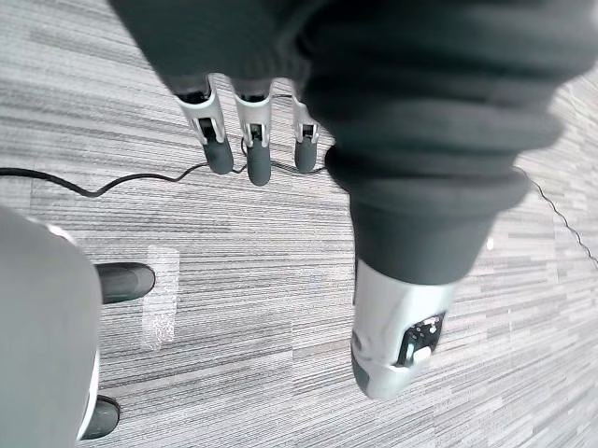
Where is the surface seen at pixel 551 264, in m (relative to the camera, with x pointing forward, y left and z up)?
(1.386, -1.219, -0.171)

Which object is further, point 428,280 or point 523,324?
point 523,324

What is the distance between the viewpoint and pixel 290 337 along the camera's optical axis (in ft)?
2.194

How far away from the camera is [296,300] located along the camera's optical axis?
2.245ft

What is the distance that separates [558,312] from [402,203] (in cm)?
185.3

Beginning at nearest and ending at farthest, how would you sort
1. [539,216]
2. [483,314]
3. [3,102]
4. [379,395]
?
[379,395] → [3,102] → [483,314] → [539,216]

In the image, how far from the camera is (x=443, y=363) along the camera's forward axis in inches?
36.27

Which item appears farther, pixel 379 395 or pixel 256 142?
pixel 256 142

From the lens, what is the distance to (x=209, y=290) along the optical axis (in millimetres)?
592

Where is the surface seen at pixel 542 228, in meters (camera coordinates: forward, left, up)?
(1.365, -1.152, 0.009)

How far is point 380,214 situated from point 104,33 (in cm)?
72.1

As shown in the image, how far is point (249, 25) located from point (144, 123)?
1.993ft

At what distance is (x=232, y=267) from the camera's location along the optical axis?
618mm

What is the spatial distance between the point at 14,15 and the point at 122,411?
2.368 feet

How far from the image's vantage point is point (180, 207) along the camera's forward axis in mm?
578

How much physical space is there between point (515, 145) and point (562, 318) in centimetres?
189.0

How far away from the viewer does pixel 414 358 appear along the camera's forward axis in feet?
0.305

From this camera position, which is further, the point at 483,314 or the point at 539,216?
the point at 539,216

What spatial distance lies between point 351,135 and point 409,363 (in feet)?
0.250

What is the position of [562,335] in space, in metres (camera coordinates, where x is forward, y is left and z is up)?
(1.394, -1.289, -0.529)

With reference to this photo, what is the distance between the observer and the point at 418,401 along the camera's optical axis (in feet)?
2.797

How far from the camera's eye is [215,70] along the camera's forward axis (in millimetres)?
80

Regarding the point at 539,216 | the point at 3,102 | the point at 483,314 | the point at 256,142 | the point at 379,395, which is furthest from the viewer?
the point at 539,216
